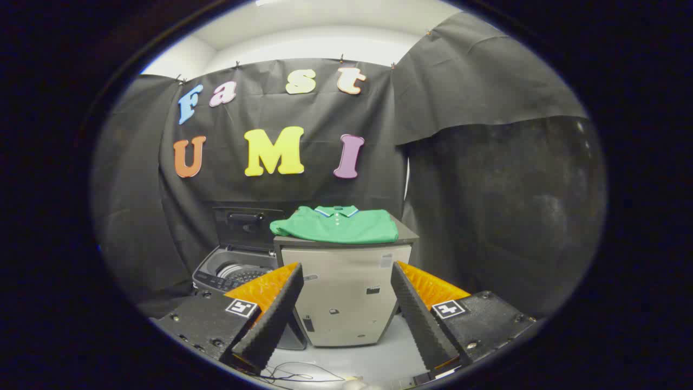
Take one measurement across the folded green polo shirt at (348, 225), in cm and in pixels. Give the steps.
Real size ≈ 36.7 cm
Edge pixels: (270, 225), (396, 225)
Size in pixels = 396 - 270 = 126 px
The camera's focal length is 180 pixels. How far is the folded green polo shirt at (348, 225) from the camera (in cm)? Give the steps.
Distance from the camera = focal length * real size / size in pixels = 180 * 36.7 / 126 = 52.4 cm
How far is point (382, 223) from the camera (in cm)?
53.1
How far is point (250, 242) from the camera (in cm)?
66.9
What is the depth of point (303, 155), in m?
0.961
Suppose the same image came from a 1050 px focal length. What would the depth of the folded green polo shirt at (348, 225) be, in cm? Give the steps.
Distance from the camera = focal length * real size / size in pixels = 1050 * 36.7 / 126 = 305.8 cm
